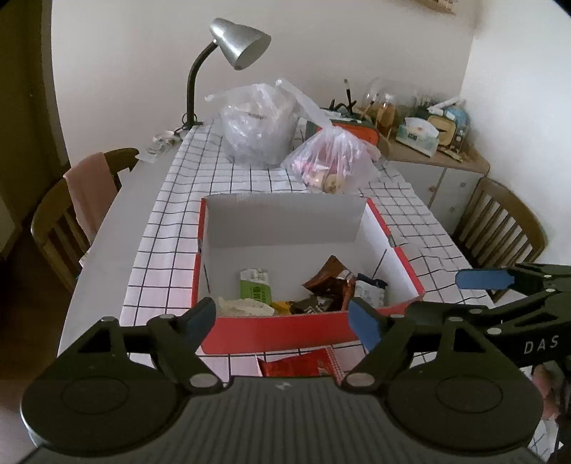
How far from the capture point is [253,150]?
0.66 m

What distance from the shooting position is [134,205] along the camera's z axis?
536 millimetres

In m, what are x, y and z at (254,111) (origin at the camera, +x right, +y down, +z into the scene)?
(-0.071, -0.320, 0.626)

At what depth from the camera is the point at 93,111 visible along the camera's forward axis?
2.578ft

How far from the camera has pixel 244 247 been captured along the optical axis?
1.552 ft

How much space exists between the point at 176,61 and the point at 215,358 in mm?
954

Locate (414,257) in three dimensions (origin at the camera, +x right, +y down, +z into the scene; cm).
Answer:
(26.4, 3.9, 48.7)

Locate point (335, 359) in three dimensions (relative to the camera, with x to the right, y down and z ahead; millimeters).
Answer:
(68, 158, 316)

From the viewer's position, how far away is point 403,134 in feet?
2.96

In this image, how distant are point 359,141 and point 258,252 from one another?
0.34m

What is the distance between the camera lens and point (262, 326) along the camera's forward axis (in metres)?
0.27

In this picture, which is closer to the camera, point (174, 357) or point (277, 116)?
point (174, 357)

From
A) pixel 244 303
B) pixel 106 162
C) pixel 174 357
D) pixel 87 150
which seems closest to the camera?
pixel 174 357

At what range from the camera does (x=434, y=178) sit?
0.91 m

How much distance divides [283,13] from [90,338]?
3.445 feet

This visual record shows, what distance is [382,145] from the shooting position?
824 millimetres

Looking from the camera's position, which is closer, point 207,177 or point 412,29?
point 207,177

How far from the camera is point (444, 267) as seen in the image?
1.573 ft

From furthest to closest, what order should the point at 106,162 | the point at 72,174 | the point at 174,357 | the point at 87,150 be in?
the point at 87,150 → the point at 106,162 → the point at 72,174 → the point at 174,357

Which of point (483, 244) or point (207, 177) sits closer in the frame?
point (207, 177)

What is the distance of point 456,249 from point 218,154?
2.249 feet

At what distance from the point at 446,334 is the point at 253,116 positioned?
0.66m

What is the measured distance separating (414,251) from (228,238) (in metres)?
0.36
